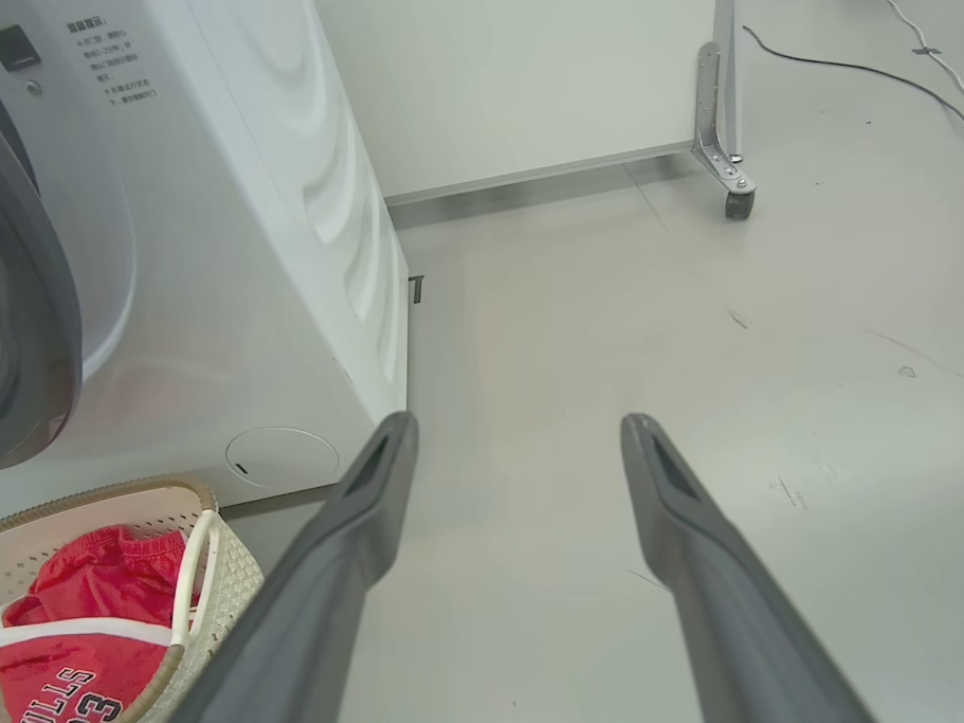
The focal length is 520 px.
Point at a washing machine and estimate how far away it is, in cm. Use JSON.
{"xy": [114, 271], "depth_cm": 37.3}
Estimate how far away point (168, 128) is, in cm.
30.0
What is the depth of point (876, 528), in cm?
45.9
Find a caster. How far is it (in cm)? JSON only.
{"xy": [740, 199], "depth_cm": 81.7}
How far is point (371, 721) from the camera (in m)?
0.42
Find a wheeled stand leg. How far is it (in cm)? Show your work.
Position in the image: (722, 157)
Opposite edges: (707, 43), (730, 218)
Size in the image = √((730 - 707)² + (218 - 43)²) = 177 px
Physical size ≈ 27.2 cm
Depth = focal length × physical size / size in the image = 520 × 27.2 / 177 = 79.9 cm
